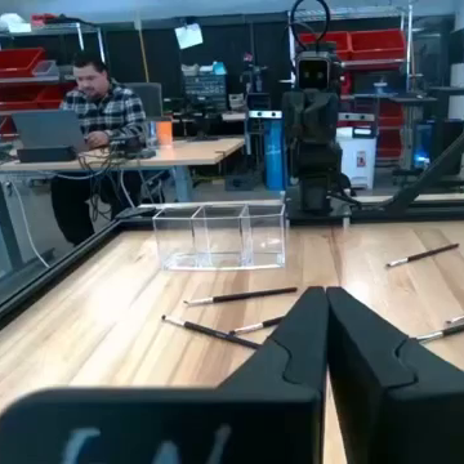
Along where the gripper points, the separation between its tips and the silver ferrule near (x=432, y=335) is 10.4 in.
From the hand's current position, the silver ferrule near (x=432, y=335) is to the right.
In the end effector's frame, the silver ferrule near (x=432, y=335)'s up/down displacement from the approach line is 7.2 in down.
